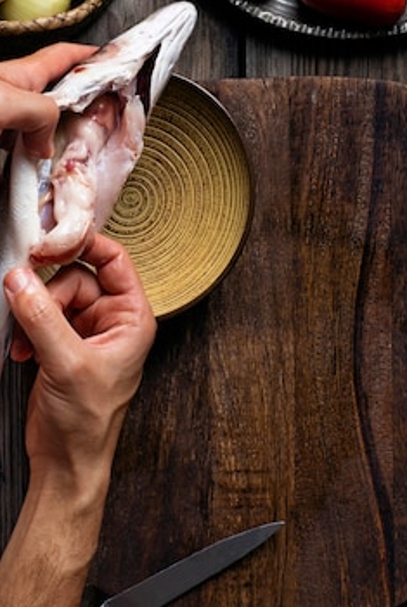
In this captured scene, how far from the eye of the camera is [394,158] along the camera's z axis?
1281 mm

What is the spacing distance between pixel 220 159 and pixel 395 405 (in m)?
0.31

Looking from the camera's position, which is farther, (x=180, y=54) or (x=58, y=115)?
(x=180, y=54)

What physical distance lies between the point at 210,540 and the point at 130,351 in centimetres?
28

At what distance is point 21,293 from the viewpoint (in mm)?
1045

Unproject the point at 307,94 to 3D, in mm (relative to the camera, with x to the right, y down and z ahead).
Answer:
(107, -216, 1272)

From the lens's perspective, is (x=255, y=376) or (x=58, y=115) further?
(x=255, y=376)

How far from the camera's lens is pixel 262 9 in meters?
1.29

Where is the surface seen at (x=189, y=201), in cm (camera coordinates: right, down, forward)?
(-1, -10, 126)

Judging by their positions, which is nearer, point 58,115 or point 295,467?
point 58,115

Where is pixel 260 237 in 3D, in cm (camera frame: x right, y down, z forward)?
(6, -7, 128)

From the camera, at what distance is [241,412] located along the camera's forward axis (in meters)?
1.29

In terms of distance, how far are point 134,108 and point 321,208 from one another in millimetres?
248

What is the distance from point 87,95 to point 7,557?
0.42 meters

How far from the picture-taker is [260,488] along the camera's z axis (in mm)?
1291

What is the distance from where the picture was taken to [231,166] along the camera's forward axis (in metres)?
1.24

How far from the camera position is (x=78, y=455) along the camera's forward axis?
110 centimetres

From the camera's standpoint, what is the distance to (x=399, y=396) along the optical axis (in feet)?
4.23

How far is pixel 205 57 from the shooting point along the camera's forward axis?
1311 mm

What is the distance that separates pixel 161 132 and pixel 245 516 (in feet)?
1.33

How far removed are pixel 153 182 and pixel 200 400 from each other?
23 cm
